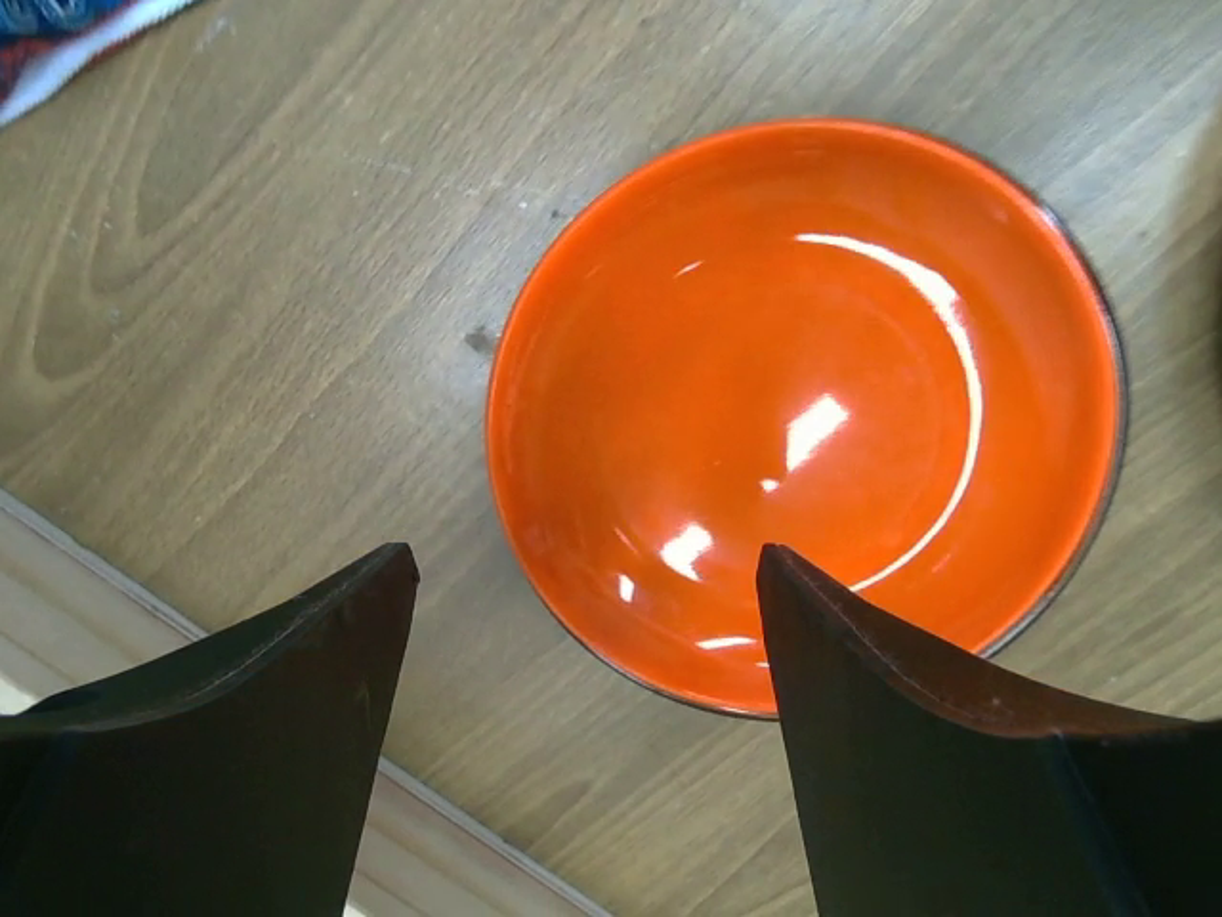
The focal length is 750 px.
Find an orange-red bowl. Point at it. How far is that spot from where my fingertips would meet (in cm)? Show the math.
Where the fingertips would meet: pixel (583, 562), depth ≈ 14.9 cm
Orange-red bowl: pixel (816, 335), depth ≈ 19.2 cm
Ahead = object depth − fingertip depth = 19.2 − 14.9 = 4.3 cm
Right of the fingertips ≈ 5.8 cm
Down from the fingertips ≈ -5.3 cm
Straight-line distance = √(ahead² + right² + down²) = √(4.3² + 5.8² + (-5.3)²) = 9.0 cm
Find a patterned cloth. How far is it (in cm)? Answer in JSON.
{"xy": [52, 39], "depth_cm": 18.0}
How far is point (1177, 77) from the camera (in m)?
0.173
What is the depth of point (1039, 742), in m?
0.052
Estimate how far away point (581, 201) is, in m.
0.193
